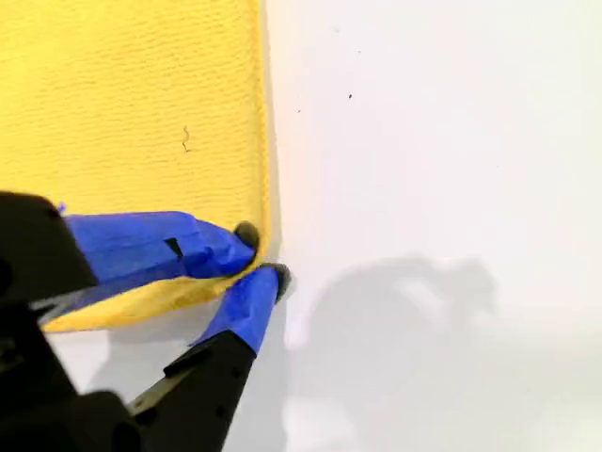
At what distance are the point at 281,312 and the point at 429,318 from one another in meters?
0.054

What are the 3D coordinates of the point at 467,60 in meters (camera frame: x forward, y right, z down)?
(0.139, 0.053, -0.054)

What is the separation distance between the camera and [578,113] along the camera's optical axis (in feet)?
0.435

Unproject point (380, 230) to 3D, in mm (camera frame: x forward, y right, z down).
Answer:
(150, 27, 2)

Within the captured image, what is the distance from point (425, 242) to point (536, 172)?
0.134 ft

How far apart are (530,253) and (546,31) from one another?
0.070 meters

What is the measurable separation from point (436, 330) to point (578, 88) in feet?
0.295

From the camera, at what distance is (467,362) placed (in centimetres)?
14.8

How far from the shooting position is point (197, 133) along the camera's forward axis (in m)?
0.151

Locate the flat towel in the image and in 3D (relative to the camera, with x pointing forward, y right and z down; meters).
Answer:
(133, 104), at (0.156, -0.063, -0.044)

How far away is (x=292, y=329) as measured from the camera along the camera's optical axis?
0.530ft

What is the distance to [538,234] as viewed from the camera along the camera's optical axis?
0.138 m

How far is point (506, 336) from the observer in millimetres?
144

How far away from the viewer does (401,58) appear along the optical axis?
0.144 m

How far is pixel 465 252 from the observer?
144mm
